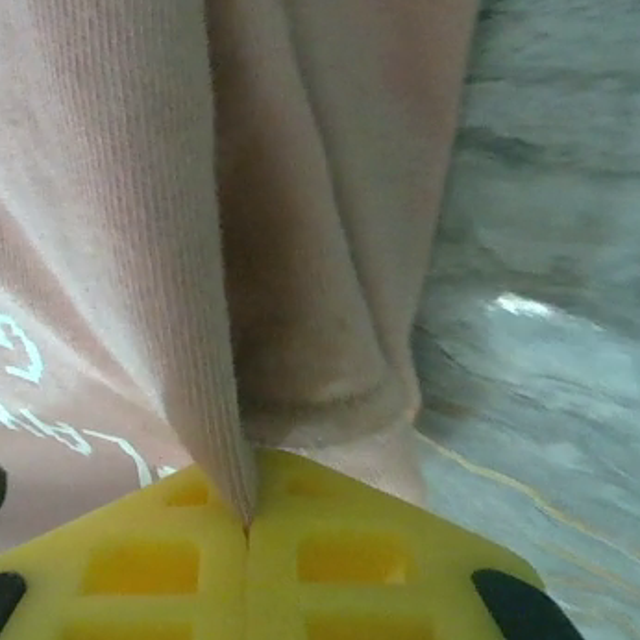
Please give the horizontal and the vertical move that line up the jaws with the pink shirt at (108, 108). (Unit: m) Answer in JSON. Count left and down as positive.
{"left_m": 0.014, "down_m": -0.051}
